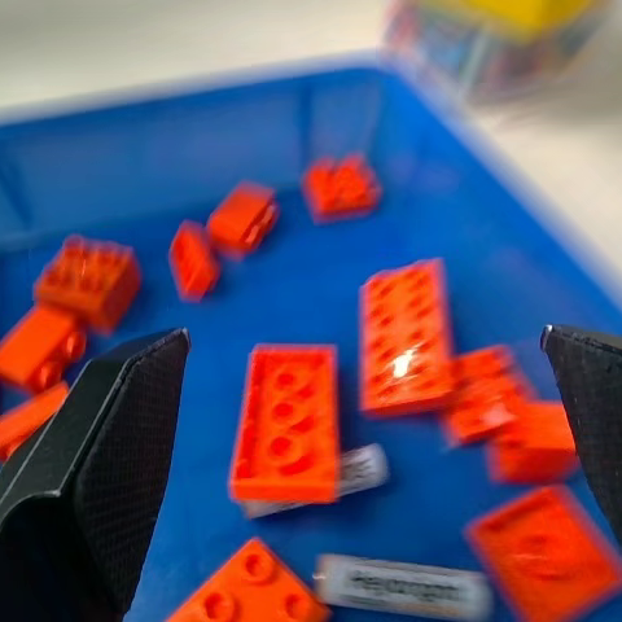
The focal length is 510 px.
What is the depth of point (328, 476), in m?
0.154
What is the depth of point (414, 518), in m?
0.166
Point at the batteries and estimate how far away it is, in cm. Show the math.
Pixel: (403, 586)
Endpoints: (314, 577), (492, 600)
Apparent size = sqrt((492 - 314)**2 + (600 - 577)**2) = 179 px
True size ~ 5.3 cm
Depth = focal length * true size / apparent size = 510 * 5.3 / 179 = 15.1 cm
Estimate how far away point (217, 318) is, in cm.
21.9
